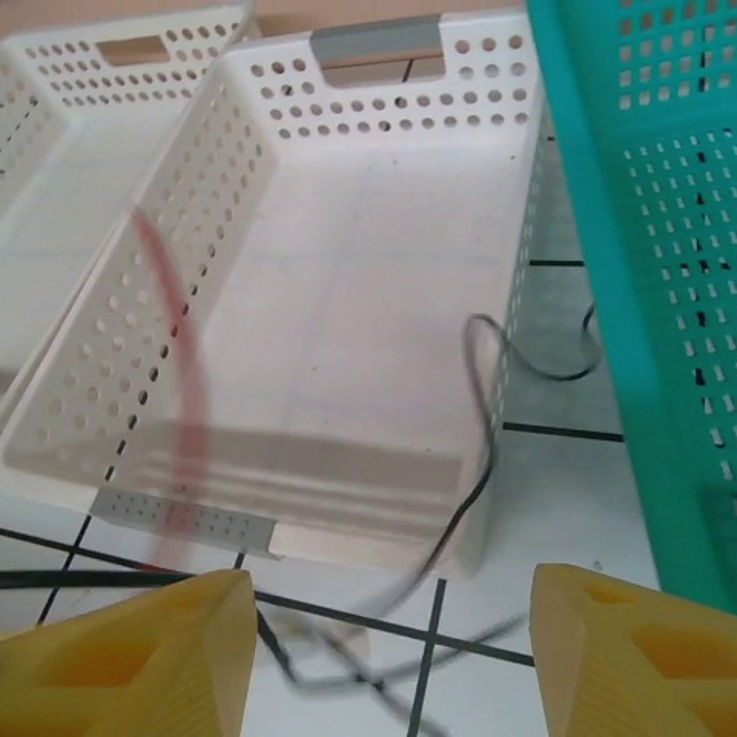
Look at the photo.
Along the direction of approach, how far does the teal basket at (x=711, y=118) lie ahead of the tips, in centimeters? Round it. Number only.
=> 31
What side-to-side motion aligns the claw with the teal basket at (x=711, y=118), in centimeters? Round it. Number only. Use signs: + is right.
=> 19
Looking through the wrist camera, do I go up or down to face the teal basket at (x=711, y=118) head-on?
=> up
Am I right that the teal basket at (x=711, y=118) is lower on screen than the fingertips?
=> no
